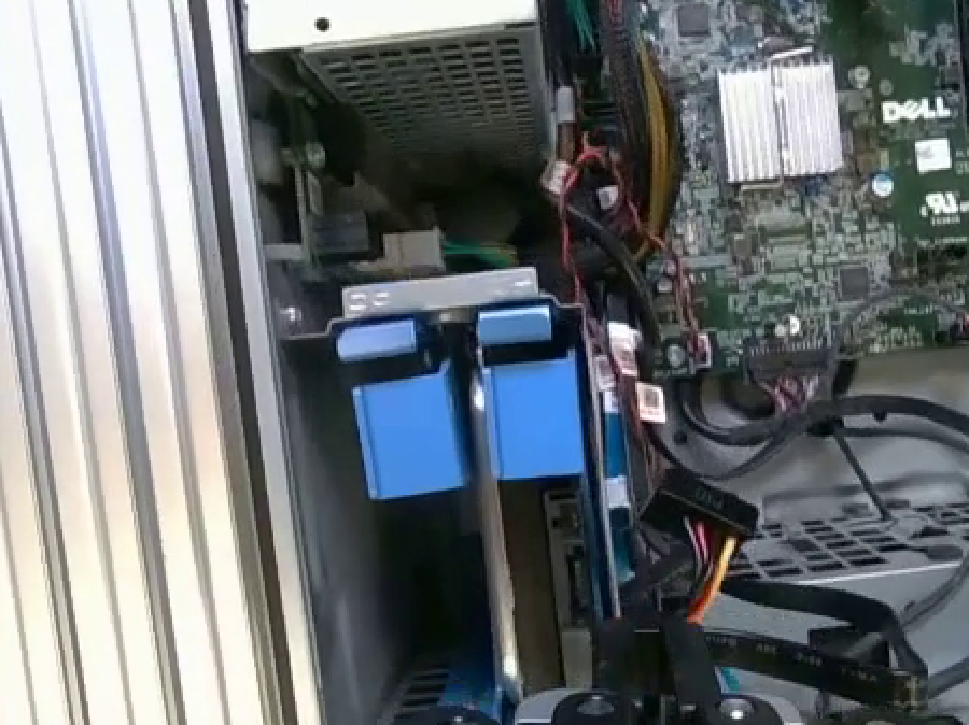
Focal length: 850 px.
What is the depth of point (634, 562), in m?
0.227
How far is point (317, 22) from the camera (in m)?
0.179
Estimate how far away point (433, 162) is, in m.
0.287
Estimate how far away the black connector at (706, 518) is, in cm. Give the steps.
Physical size ≈ 2.2 cm
Endpoints: (656, 493), (747, 538)
Size in the image = sqrt((747 - 656)^2 + (538 - 493)^2) = 102 px
Depth = focal length * physical size / size in the image = 850 * 2.2 / 102 = 18.3 cm
